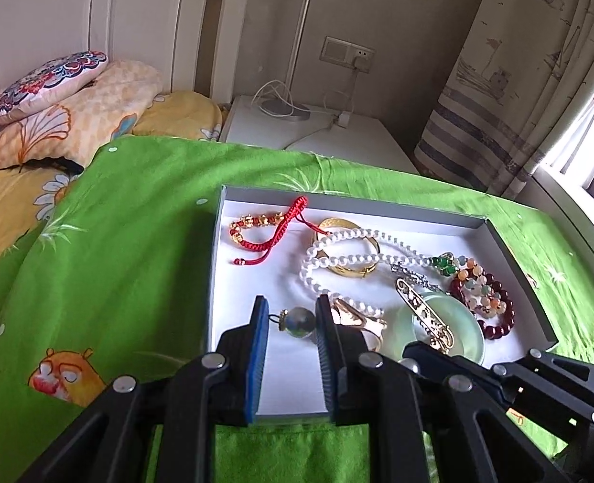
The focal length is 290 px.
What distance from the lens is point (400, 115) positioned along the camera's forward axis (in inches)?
37.92

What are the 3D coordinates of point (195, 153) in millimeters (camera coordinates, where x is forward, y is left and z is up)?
(301, 112, 97)

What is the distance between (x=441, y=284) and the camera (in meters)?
0.238

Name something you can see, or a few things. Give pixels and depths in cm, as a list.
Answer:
- tray (515, 272): 24.2 cm
- grey bead earring (299, 323): 12.1 cm
- pearls (341, 253): 23.5 cm

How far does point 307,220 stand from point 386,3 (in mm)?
886

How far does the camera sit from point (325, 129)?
0.777 m

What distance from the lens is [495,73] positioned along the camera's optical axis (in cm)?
54.7

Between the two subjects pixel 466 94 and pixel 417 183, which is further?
pixel 466 94

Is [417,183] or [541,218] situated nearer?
[417,183]

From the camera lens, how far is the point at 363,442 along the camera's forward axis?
13.7 cm

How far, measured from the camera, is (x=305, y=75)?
84.6cm

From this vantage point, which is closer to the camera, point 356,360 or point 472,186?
point 356,360

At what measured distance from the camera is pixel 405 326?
0.594 ft

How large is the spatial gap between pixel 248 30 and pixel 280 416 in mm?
952

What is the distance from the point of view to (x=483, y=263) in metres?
0.276

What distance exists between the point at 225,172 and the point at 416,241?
0.202 meters

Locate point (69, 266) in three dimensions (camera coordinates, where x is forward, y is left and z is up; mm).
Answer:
(169, 168, -20)

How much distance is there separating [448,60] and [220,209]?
41.18 inches
